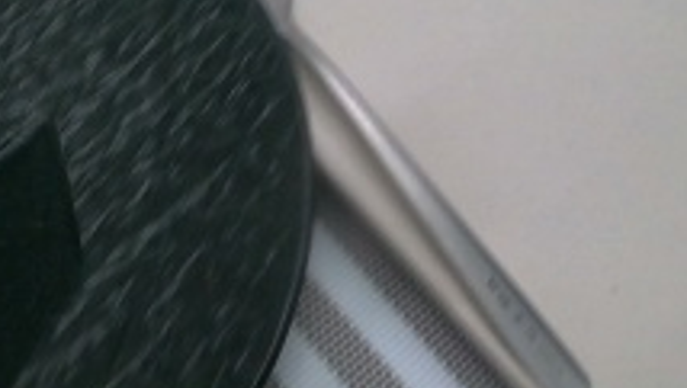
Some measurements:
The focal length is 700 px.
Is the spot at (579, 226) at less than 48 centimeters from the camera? Yes.
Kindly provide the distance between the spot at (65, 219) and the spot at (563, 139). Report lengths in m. 0.157 meters.
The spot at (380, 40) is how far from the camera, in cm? 20.9 centimeters.
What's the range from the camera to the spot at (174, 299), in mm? 151 millimeters.
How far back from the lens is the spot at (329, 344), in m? 0.169 meters.
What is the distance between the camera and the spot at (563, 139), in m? 0.204 meters.
